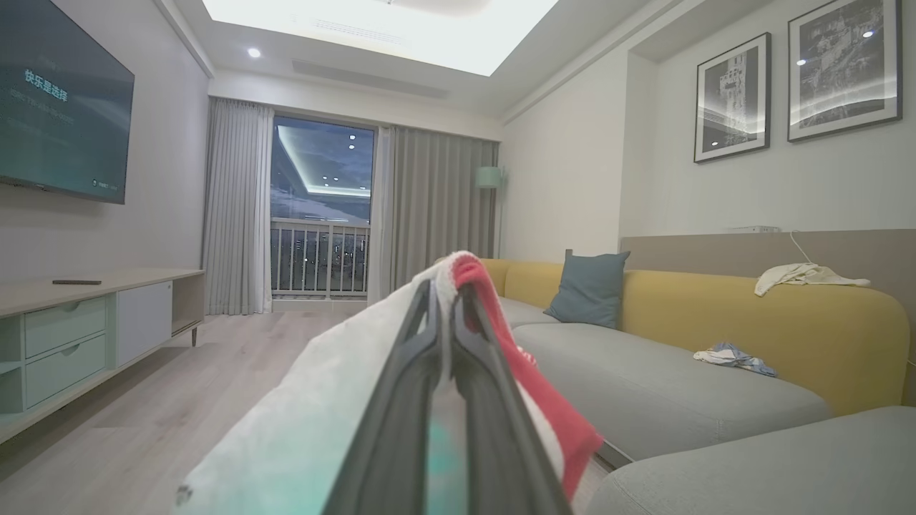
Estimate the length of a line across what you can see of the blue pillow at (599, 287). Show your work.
Real span ≈ 35.8 cm
Edge pixels: (561, 281), (622, 291)
Span in the image = √((622 - 561)² + (291 - 281)²) = 62 px
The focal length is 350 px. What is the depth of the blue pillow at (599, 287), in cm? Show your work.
Distance from the camera = focal length × real span / span in the image = 350 × 35.8 / 62 = 202.1 cm
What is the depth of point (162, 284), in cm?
164.7
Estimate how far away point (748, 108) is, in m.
1.841
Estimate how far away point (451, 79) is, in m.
3.289
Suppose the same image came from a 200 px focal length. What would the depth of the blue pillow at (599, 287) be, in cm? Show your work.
Distance from the camera = focal length × real span / span in the image = 200 × 35.8 / 62 = 115.5 cm
